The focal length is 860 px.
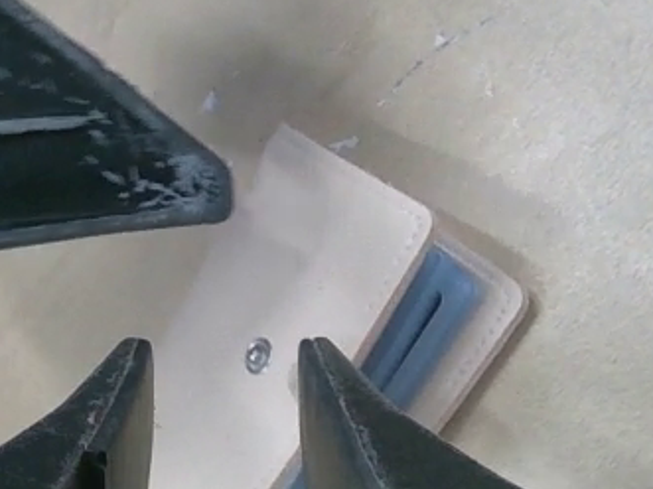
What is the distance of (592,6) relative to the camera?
206mm

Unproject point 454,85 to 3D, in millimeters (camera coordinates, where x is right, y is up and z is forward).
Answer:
(32, 40, 222)

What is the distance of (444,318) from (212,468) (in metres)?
0.069

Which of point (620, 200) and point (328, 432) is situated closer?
point (328, 432)

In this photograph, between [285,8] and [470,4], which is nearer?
[470,4]

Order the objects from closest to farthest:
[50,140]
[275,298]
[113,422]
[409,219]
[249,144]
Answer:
[113,422] → [50,140] → [409,219] → [275,298] → [249,144]

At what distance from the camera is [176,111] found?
0.903 ft

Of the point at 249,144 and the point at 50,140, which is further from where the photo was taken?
the point at 249,144

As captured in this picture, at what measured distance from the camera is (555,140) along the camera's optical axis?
20.6 cm

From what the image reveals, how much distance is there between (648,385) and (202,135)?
14.8 centimetres

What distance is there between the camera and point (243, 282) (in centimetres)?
23.0

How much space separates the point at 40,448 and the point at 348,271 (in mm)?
118

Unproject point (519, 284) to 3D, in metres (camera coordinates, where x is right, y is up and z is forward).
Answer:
(0.044, -0.010, 0.205)

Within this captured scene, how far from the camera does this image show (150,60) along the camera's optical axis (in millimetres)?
285

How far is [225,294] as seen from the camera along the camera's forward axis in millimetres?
234

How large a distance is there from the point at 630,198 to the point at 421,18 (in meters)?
0.073

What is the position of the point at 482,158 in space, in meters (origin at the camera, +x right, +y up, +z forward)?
(0.037, 0.021, 0.216)

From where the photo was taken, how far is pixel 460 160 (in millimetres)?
219

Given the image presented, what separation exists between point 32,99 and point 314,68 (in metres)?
0.099

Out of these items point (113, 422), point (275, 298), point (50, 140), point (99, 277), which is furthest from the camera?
point (99, 277)

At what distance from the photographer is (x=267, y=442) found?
0.203 m

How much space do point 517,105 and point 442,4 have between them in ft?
0.118

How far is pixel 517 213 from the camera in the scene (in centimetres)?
20.9
